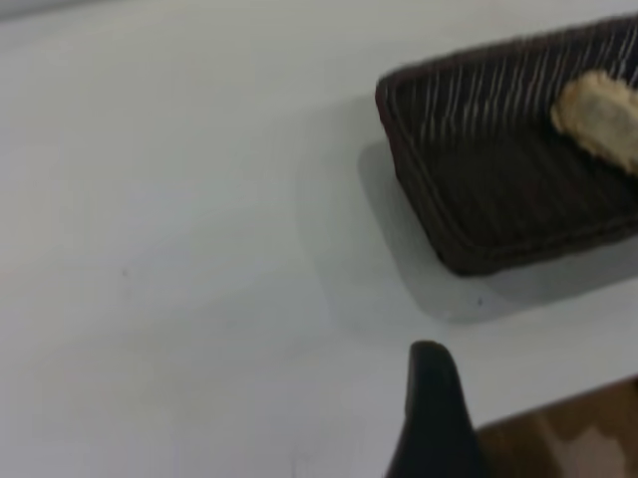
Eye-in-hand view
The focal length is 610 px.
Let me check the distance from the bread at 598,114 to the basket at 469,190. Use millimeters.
Roughly 124 millimeters.
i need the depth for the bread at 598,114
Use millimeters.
Roughly 526 millimeters.
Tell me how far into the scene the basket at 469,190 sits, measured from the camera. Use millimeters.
Roughly 545 millimeters.
